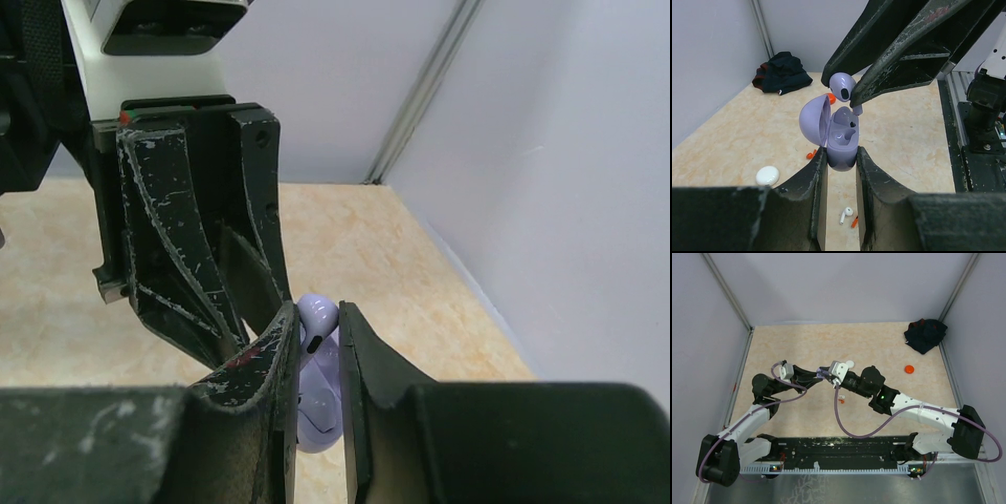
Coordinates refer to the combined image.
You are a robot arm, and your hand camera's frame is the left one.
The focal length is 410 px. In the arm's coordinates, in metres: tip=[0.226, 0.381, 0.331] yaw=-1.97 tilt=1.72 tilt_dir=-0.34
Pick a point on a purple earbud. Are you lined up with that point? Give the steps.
Purple earbud: at (317, 312)
Going straight down, the gripper lands at: (324, 311)
Gap right in the picture ≈ -0.005 m
Gap up in the picture ≈ -0.006 m
Picture right, in the arm's axes = (cos(yaw), sin(yaw)) = (cos(-1.97), sin(-1.97)) = (-0.389, -0.921)
Picture up, in the arm's axes = (-sin(yaw), cos(yaw)) = (0.921, -0.389)
Move = gap right · picture right + gap up · picture up = -0.005 · (-0.389, -0.921) + (-0.006) · (0.921, -0.389) = (-0.004, 0.007) m
Goal = tip + move = (0.226, 0.381) + (-0.004, 0.007) = (0.222, 0.388) m
Distance to move = √((-0.004)² + 0.007²) = 0.008 m
Lined up (within 0.02 m)? 0.008 < 0.02, so yes
